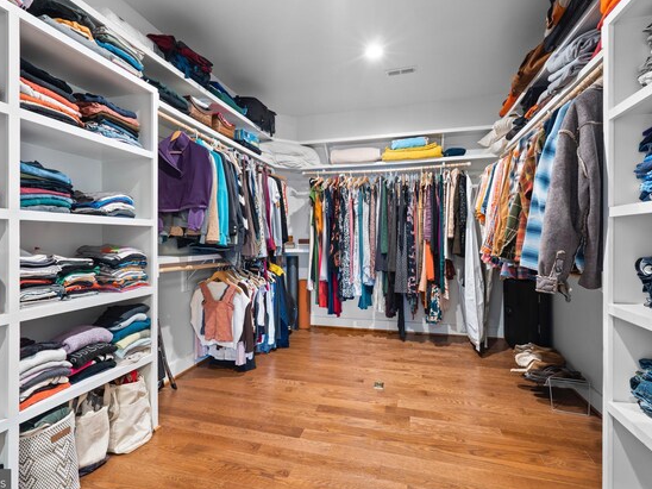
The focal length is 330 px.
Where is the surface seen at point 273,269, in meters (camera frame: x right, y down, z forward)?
(-0.53, 0.25, 3.24)

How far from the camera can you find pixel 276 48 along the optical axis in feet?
8.43

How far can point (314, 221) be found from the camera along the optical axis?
353 cm

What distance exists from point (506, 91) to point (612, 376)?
3.16 metres

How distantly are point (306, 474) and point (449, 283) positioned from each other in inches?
94.7

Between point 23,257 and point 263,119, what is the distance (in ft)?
8.31

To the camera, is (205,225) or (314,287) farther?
(314,287)

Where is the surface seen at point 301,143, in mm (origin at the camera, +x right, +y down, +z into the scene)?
(-288, -1154, 3734)

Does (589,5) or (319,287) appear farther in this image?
(319,287)

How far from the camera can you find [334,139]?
141 inches

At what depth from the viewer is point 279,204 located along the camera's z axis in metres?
3.16

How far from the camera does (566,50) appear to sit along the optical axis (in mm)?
1664

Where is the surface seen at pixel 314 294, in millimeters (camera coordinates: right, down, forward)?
(-147, 606, 3987)

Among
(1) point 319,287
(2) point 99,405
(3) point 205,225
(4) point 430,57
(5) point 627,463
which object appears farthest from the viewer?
(1) point 319,287

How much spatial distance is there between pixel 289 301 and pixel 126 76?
2.51 metres

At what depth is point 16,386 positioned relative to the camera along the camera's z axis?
1.11m

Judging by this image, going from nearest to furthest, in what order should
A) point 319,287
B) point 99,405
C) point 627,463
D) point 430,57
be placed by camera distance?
point 627,463
point 99,405
point 430,57
point 319,287

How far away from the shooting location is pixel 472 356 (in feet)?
10.0

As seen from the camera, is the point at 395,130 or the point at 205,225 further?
the point at 395,130

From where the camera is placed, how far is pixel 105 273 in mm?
1597

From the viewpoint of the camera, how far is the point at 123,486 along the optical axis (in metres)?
1.37

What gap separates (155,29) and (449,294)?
346cm

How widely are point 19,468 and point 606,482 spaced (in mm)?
2153
